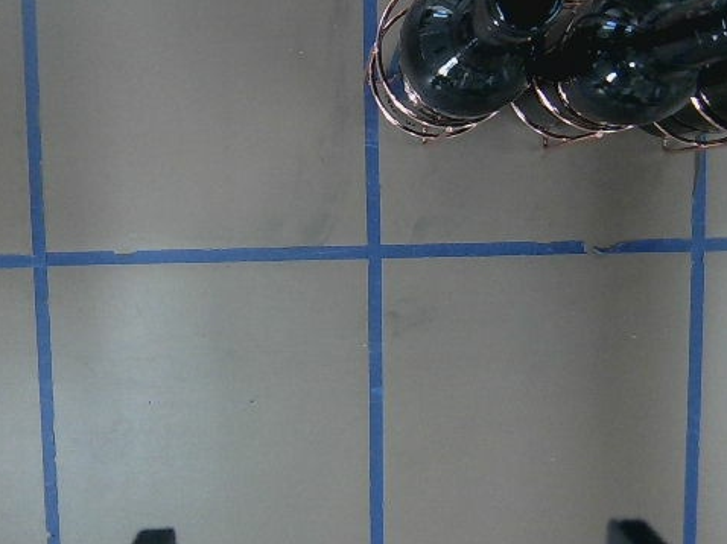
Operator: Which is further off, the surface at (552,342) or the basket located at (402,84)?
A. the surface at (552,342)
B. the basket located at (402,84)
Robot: A
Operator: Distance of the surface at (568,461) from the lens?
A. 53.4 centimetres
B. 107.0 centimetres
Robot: A
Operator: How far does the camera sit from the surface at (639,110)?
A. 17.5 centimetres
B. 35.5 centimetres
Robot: B
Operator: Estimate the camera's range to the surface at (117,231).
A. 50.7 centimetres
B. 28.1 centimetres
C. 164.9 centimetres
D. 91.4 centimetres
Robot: A
